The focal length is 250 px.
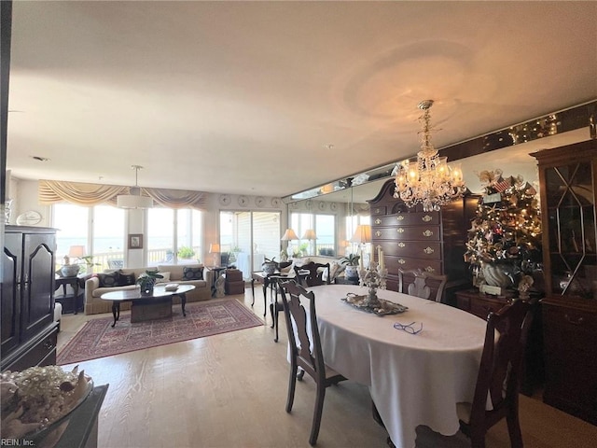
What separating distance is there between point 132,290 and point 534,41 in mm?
5685

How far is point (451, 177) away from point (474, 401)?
172 centimetres

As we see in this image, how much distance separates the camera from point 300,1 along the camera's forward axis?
119 cm

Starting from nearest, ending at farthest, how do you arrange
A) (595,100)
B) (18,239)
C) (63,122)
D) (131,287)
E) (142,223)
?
(18,239)
(595,100)
(63,122)
(131,287)
(142,223)

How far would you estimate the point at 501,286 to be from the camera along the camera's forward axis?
2.46m

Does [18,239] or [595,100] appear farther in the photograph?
[595,100]

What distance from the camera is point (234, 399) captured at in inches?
85.4

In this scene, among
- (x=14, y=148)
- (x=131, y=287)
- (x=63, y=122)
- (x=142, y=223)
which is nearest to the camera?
(x=63, y=122)

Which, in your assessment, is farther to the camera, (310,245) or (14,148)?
(310,245)

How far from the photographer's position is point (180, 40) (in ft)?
4.70

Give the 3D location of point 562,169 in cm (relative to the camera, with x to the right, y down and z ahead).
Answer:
(222, -46, 215)

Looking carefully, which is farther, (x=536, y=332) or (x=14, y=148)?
(x=14, y=148)

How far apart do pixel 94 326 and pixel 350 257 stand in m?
4.27

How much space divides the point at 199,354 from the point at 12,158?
385cm

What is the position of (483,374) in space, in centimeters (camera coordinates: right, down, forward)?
(92, 75, 126)

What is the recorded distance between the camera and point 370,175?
430 cm

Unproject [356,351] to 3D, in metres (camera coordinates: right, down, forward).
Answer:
(0.37, 0.80, 1.61)

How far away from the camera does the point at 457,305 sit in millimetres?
2707

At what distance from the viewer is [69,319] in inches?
169

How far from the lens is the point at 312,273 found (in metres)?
3.28

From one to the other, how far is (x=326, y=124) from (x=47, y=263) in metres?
2.68

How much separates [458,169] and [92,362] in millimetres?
4284

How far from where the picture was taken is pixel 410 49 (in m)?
1.51
